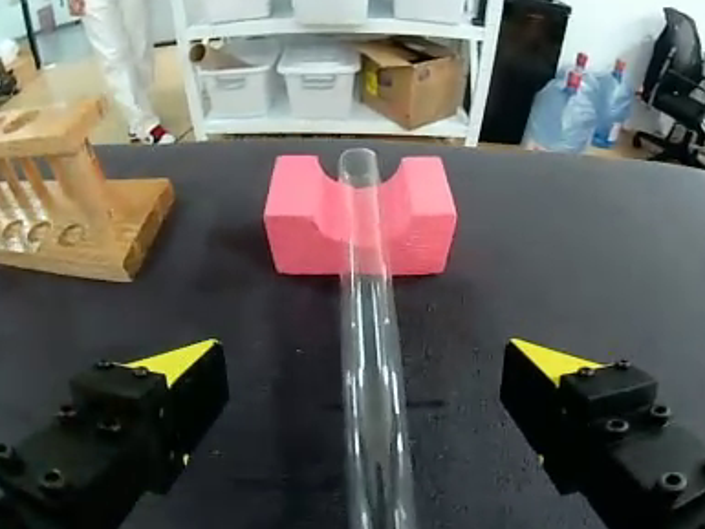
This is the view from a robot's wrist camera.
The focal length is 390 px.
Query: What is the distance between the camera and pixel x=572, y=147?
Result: about 125.9 centimeters
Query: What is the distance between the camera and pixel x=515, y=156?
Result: about 25.2 centimeters
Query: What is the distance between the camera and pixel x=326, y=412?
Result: about 13.7 centimeters
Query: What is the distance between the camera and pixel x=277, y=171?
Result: about 17.0 centimeters
